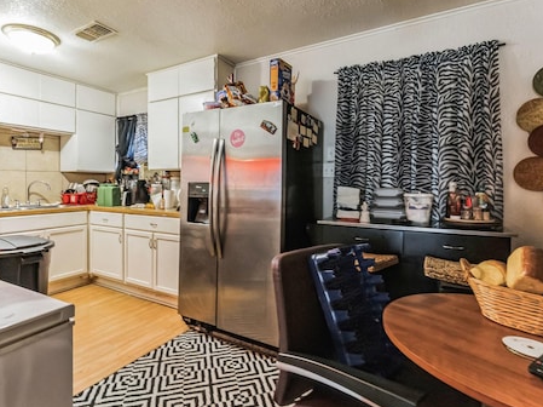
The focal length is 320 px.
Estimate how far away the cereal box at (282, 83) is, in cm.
251.4
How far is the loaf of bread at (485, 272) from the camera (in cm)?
99.9
